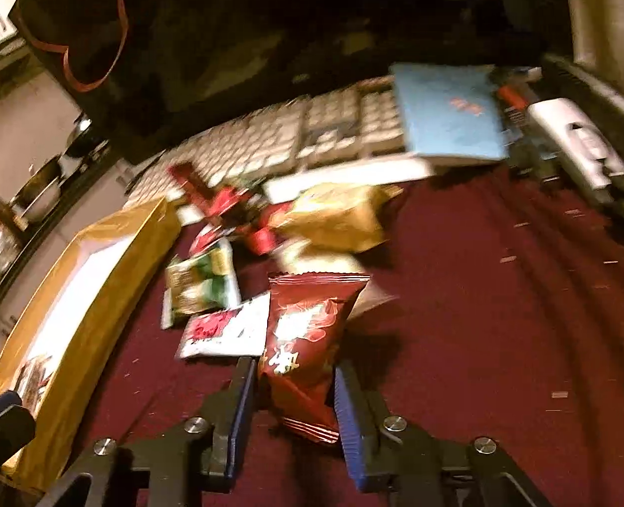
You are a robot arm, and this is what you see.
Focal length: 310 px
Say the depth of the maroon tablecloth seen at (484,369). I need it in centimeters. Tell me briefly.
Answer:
It's about 11.8 centimeters away.
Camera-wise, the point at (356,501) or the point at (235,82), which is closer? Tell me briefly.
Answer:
Looks like the point at (356,501).
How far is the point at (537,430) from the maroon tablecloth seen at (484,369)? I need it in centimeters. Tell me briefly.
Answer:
Roughly 4.0 centimeters in a straight line.
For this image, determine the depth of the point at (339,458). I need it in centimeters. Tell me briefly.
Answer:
11.1 centimeters from the camera.
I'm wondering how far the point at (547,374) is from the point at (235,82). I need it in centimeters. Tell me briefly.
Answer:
My estimate is 43.2 centimeters.
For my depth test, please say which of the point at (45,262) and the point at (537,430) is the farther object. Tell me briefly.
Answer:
The point at (45,262), I'd say.
